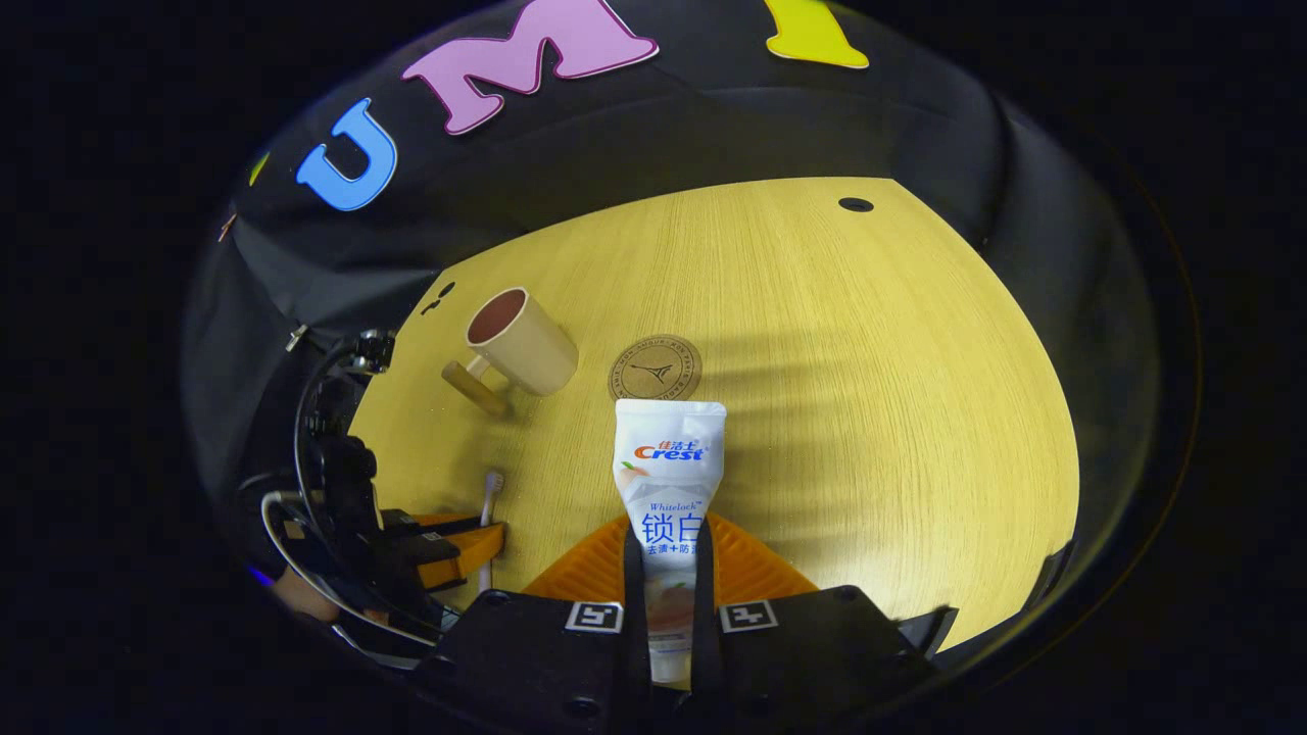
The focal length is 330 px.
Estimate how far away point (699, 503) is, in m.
0.12
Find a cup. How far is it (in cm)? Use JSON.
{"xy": [520, 342], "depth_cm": 27.4}
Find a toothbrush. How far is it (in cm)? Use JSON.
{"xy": [489, 500], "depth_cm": 26.9}
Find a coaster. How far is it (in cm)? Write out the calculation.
Pixel: (657, 369)
Endpoints: (614, 366), (701, 368)
Apparent size = √((701 - 614)² + (368 - 366)²) = 87 px
True size ≈ 8.6 cm
Depth = focal length · true size / apparent size = 330 · 8.6 / 87 = 32.6 cm
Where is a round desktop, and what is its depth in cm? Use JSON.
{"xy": [869, 408], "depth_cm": 21.5}
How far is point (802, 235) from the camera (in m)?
0.36
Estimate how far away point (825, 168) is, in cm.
41.7
